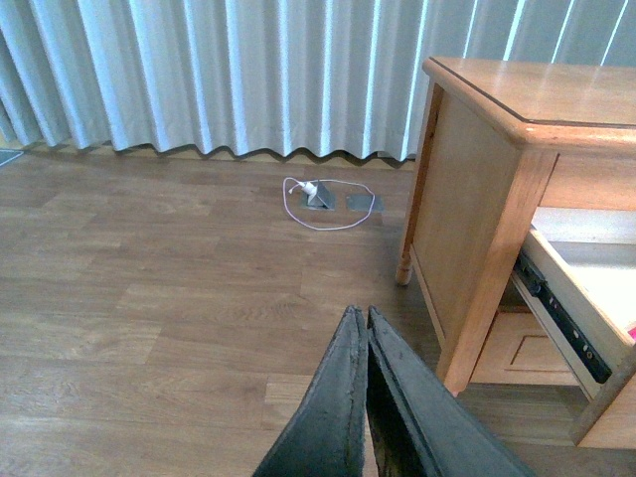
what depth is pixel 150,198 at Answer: 1309 mm
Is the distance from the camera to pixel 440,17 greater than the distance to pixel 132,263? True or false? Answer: True
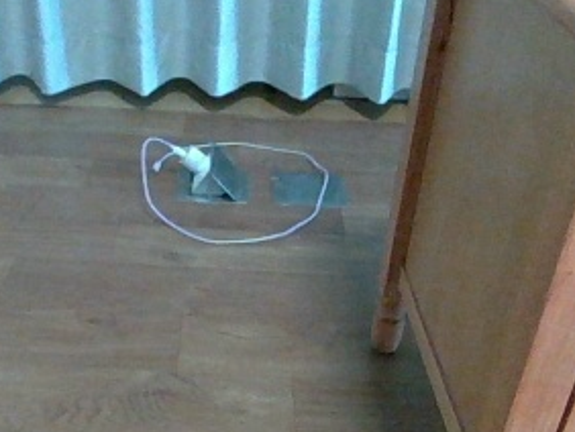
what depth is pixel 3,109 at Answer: 1557 mm
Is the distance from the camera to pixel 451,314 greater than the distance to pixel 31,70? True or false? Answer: False
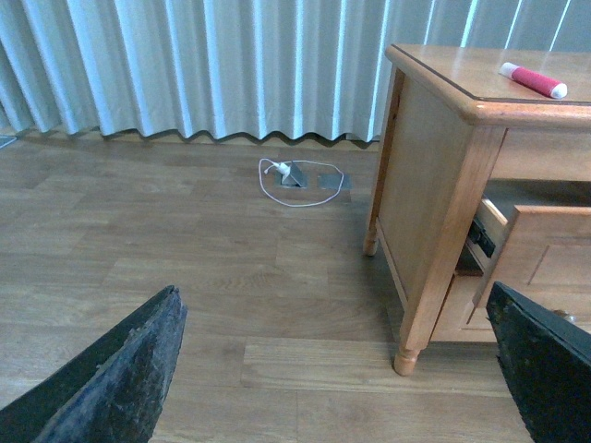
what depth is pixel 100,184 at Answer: 1264 mm
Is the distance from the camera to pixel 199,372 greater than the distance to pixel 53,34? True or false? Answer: False
